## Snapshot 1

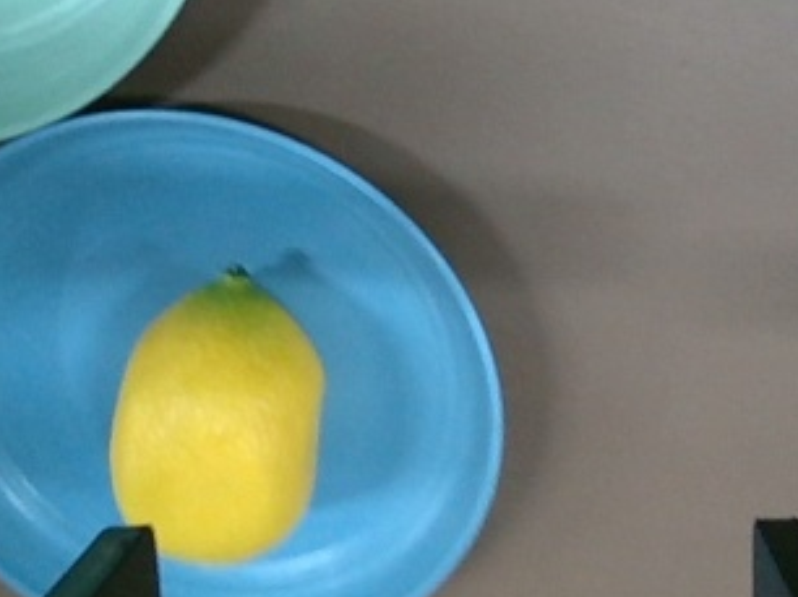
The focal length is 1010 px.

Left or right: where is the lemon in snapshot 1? left
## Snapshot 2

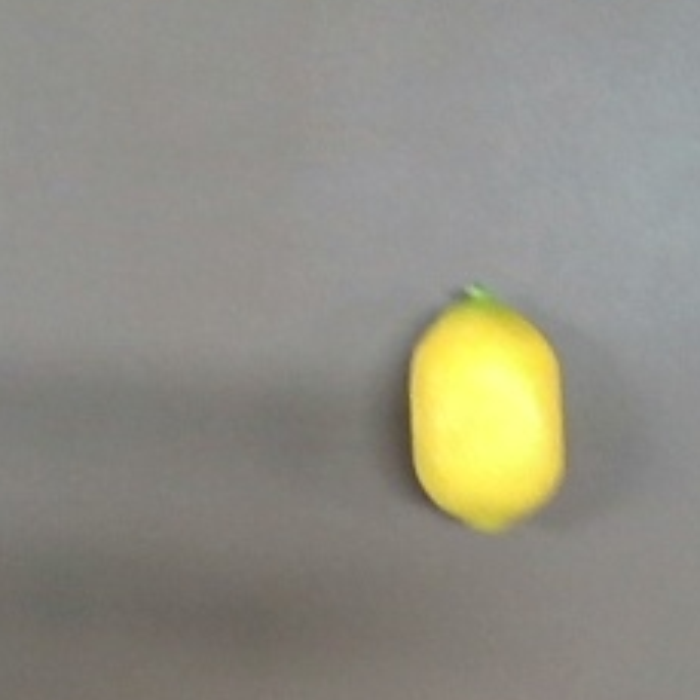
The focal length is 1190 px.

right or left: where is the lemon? right
